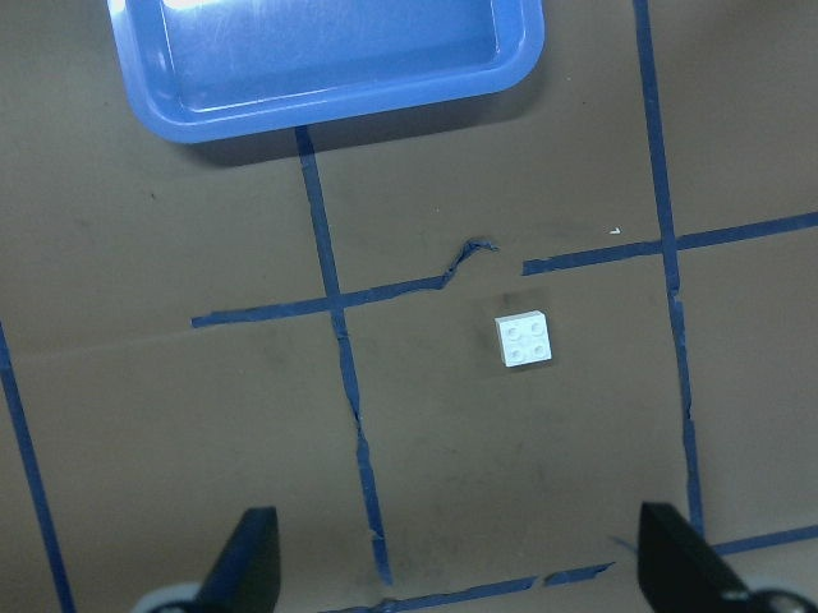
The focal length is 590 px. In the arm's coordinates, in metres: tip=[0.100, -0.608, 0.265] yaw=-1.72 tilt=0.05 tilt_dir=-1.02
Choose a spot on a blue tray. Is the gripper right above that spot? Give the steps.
Blue tray: pixel (214, 69)
Spot straight below the gripper: (414, 359)
Gap right in the picture ≈ -0.131 m
Gap up in the picture ≈ 0.201 m
Picture right, in the arm's axes = (cos(yaw), sin(yaw)) = (cos(-1.72), sin(-1.72)) = (-0.149, -0.989)
Picture up, in the arm's axes = (-sin(yaw), cos(yaw)) = (0.989, -0.149)
Move = gap right · picture right + gap up · picture up = -0.131 · (-0.149, -0.989) + 0.201 · (0.989, -0.149) = (0.218, 0.100) m
Goal = tip + move = (0.100, -0.608) + (0.218, 0.100) = (0.318, -0.508) m
Length of the move = √(0.218² + 0.100²) = 0.240 m
Lined up (within 0.02 m)? 0.240 ≥ 0.02, so no
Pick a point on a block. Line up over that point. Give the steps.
Block: pixel (520, 332)
Spot straight below the gripper: (414, 359)
Gap right in the picture ≈ 0.071 m
Gap up in the picture ≈ 0.021 m
Picture right, in the arm's axes = (cos(yaw), sin(yaw)) = (cos(-1.72), sin(-1.72)) = (-0.149, -0.989)
Picture up, in the arm's axes = (-sin(yaw), cos(yaw)) = (0.989, -0.149)
Move = gap right · picture right + gap up · picture up = 0.071 · (-0.149, -0.989) + 0.021 · (0.989, -0.149) = (0.010, -0.073) m
Goal = tip + move = (0.100, -0.608) + (0.010, -0.073) = (0.110, -0.681) m
Length of the move = √(0.010² + (-0.073)²) = 0.074 m
Lined up before moving (within 0.02 m)? 0.074 ≥ 0.02, so no
